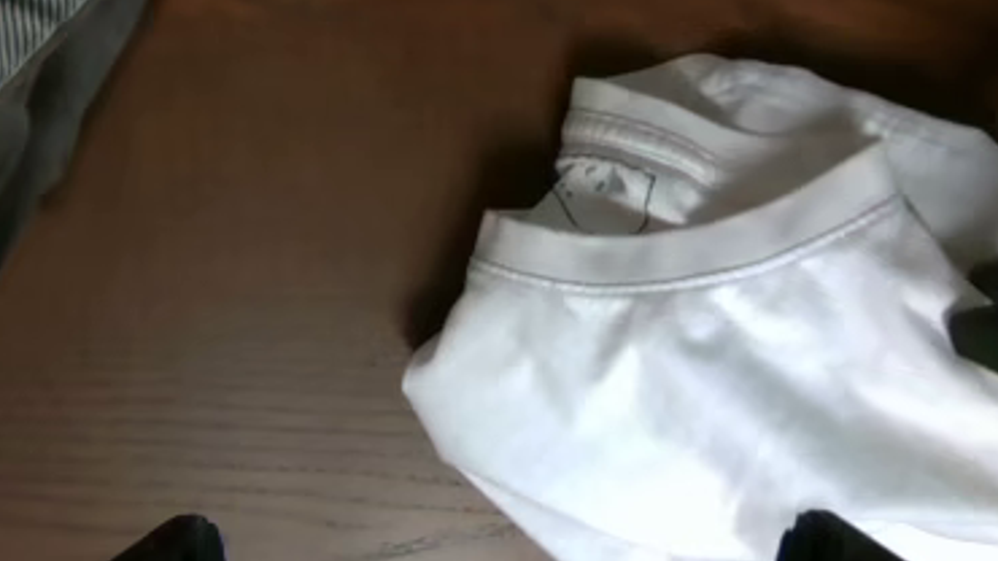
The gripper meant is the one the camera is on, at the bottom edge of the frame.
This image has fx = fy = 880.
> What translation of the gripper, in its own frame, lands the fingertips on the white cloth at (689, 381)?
Right: 2.2 inches, then down: 3.0 inches, then forward: 5.7 inches.
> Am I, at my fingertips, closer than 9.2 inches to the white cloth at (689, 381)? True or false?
True.
